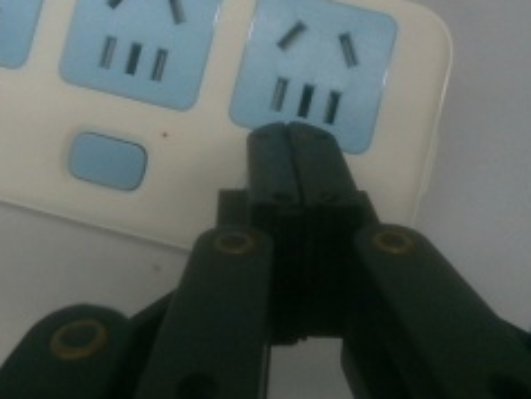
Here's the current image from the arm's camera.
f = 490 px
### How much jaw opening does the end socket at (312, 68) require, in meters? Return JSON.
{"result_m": 0.034}

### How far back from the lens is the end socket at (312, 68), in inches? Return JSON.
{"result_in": 4.5}

